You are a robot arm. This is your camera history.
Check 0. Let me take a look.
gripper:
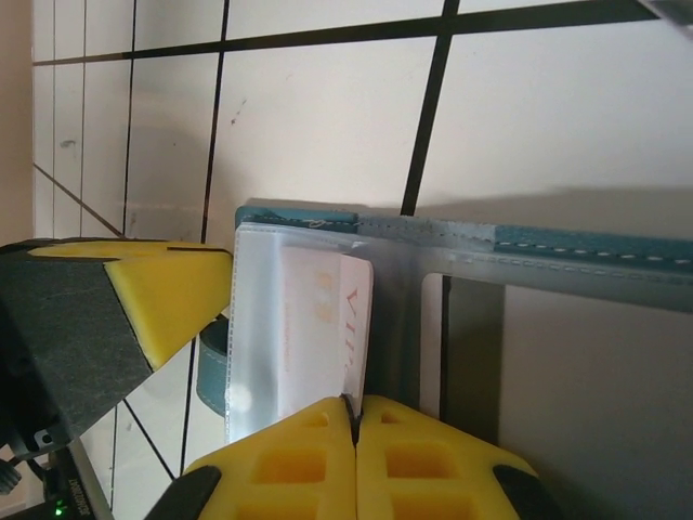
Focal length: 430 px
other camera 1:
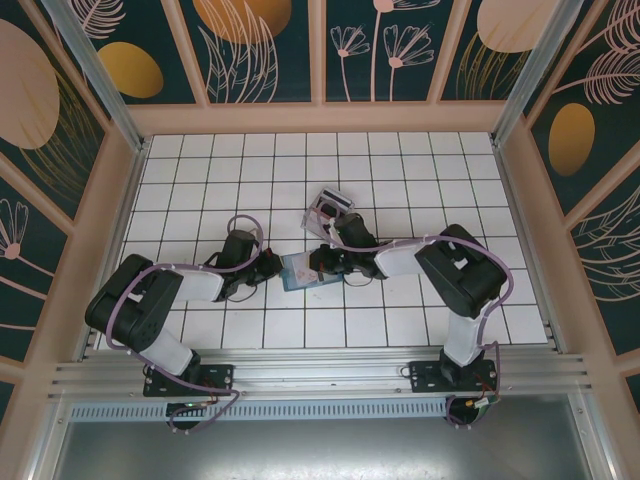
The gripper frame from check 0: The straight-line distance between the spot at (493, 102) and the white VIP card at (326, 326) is 2.4 inches.
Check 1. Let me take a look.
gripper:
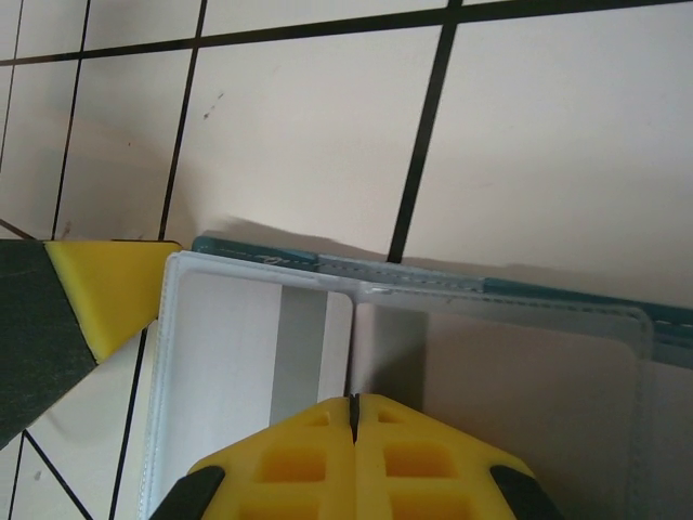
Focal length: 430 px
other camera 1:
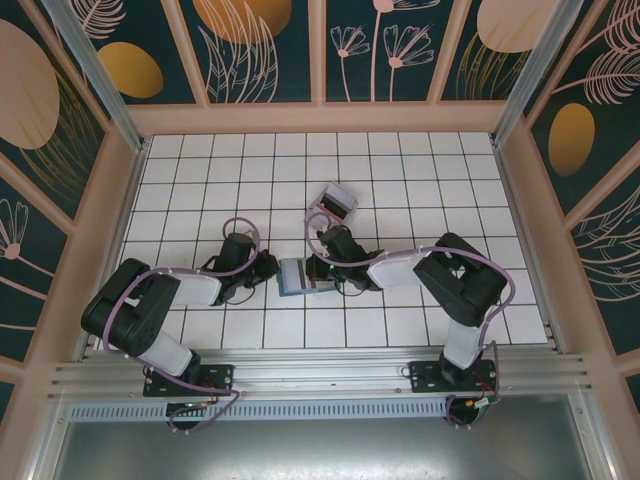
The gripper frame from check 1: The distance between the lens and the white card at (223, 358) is 4.6 inches.
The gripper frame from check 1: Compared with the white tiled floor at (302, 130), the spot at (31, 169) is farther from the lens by 4.8 inches.
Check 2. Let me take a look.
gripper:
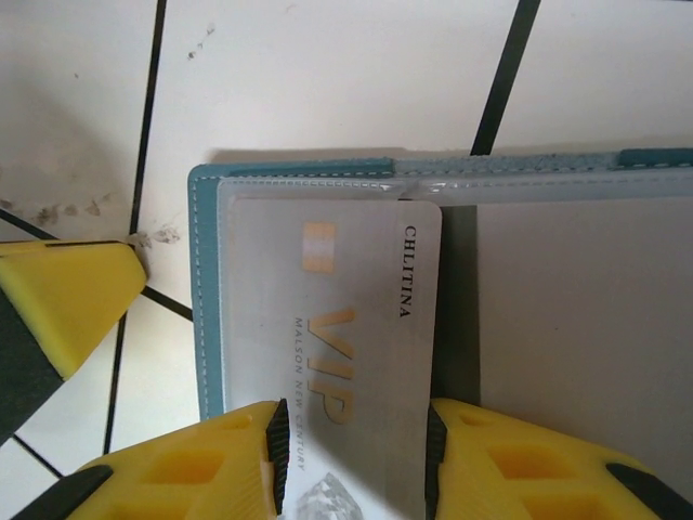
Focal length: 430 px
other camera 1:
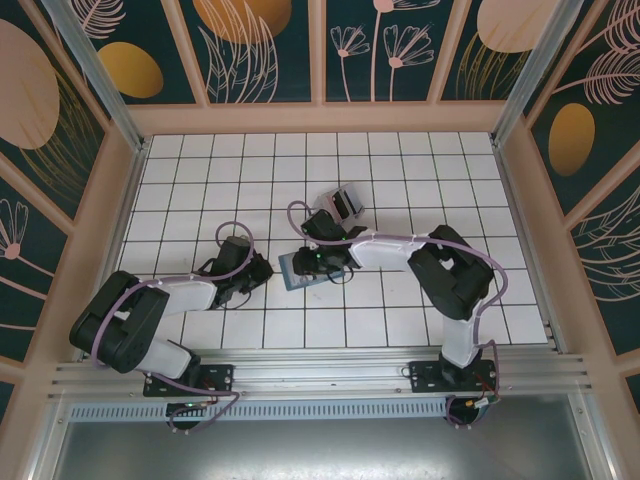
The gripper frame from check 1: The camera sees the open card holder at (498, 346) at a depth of 3.4 inches.
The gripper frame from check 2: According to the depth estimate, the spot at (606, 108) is 3.1 inches from the camera.
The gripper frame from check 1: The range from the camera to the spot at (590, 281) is 3.0 inches.
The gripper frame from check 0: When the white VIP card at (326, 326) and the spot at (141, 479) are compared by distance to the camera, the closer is the white VIP card at (326, 326).
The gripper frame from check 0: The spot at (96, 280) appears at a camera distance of 4.8 inches.
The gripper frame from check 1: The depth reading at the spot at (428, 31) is 3.9 inches.
